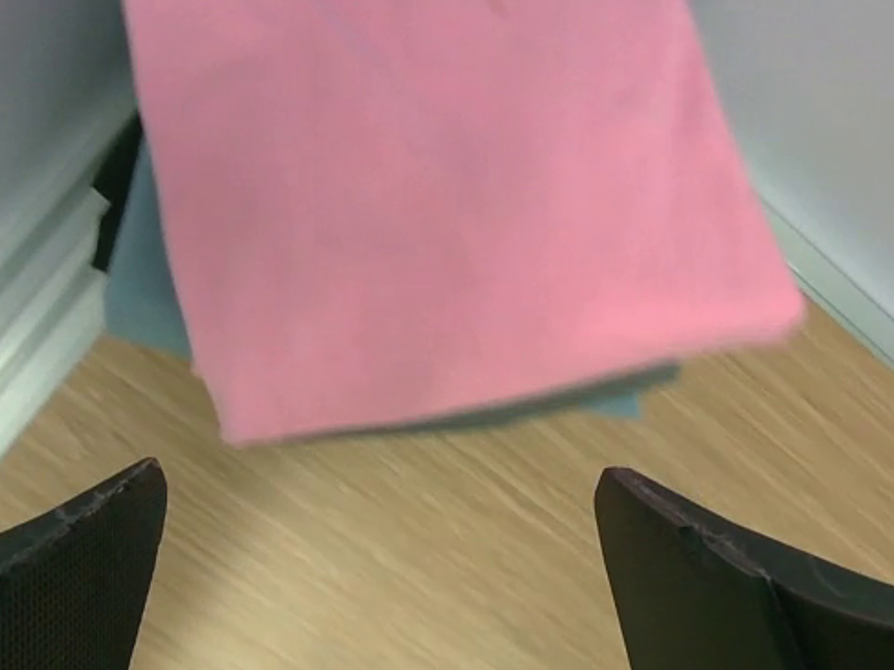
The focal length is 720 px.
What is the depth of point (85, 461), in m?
0.348
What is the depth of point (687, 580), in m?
0.107
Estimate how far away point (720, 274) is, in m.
0.270
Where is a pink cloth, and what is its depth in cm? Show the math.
Location: (452, 184)
Opposite edges: (161, 205), (715, 100)
Apparent span = √((715 - 161)² + (205 - 100)²) = 564 px
True span ≈ 21.8 cm
Distance from the camera = focal length · true span / apparent span = 720 · 21.8 / 564 = 27.8 cm
